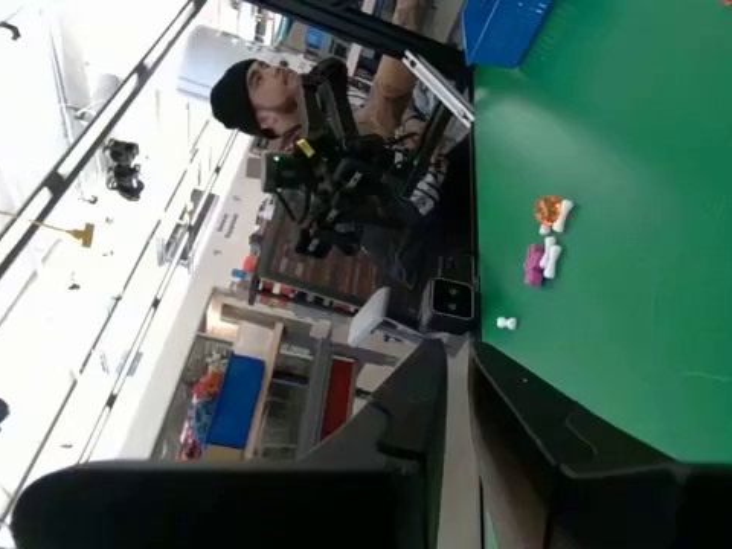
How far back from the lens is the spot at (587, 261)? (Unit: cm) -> 30.8 cm from the camera.
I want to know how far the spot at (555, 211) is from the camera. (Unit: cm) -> Somewhere near 36.1 cm.
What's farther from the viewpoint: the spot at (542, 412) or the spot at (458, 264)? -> The spot at (458, 264) is further away.
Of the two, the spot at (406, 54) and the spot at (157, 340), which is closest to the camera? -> Should be the spot at (406, 54).
